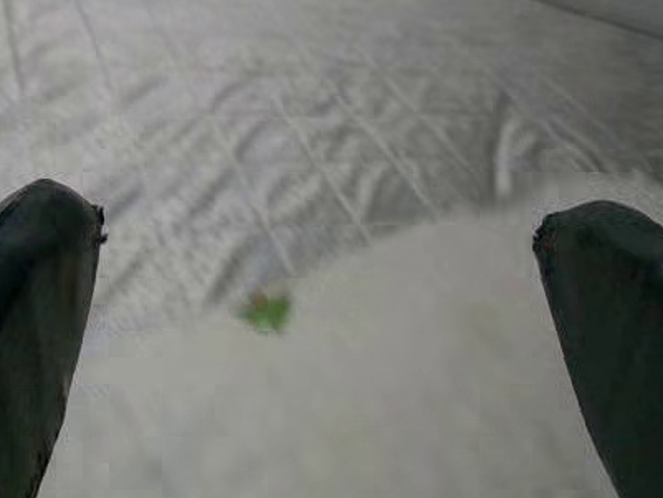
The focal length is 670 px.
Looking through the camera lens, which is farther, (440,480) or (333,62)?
(333,62)

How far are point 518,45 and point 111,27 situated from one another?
645mm

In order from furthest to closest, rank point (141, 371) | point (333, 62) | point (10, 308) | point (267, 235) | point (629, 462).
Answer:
point (333, 62)
point (267, 235)
point (141, 371)
point (629, 462)
point (10, 308)

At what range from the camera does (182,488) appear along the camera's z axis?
30.8 cm

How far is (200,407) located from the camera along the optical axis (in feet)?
1.10

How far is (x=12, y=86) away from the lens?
0.68 meters

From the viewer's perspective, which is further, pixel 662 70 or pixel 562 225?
pixel 662 70

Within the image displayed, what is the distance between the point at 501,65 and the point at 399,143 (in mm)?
332

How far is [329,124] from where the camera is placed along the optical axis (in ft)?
2.57

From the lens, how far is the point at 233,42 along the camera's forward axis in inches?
34.60

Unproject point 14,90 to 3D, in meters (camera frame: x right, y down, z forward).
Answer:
(-0.338, -0.168, 0.682)

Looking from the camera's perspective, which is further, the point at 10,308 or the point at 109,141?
the point at 109,141

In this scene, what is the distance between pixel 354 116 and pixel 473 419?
0.54 m

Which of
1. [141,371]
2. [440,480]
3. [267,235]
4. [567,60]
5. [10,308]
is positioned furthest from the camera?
[567,60]

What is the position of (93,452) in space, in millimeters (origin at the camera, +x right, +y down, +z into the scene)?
(-119, 101, 338)

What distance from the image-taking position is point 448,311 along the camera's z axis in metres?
0.38

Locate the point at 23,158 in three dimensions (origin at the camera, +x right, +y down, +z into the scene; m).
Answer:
(-0.289, -0.085, 0.608)

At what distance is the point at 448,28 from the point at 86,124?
0.65 meters

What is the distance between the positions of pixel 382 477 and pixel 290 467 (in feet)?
0.13

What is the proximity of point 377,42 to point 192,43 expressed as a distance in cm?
28.8

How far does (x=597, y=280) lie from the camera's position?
92 mm

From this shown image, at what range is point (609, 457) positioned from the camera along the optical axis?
9.2 centimetres

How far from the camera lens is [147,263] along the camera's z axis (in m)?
0.55
